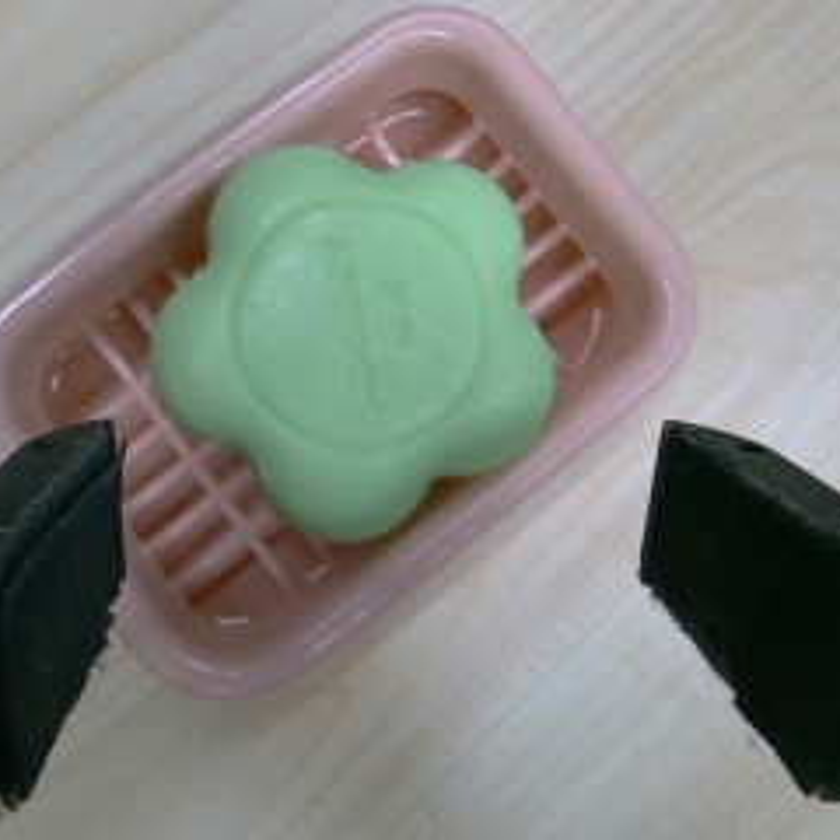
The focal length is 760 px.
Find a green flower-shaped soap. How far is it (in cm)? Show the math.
Position in the image: (358, 362)
Opposite edges: (221, 193), (509, 463)
Span in pixels = √((509 - 221)² + (463 - 193)²) = 395 px
Physical span ≈ 6.4 cm
Depth = focal length × physical span / span in pixels = 760 × 6.4 / 395 = 12.3 cm
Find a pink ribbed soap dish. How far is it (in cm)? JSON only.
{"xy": [631, 264], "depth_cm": 14.2}
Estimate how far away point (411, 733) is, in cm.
16.3
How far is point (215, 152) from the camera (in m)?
0.138
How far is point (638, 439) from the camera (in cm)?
16.9
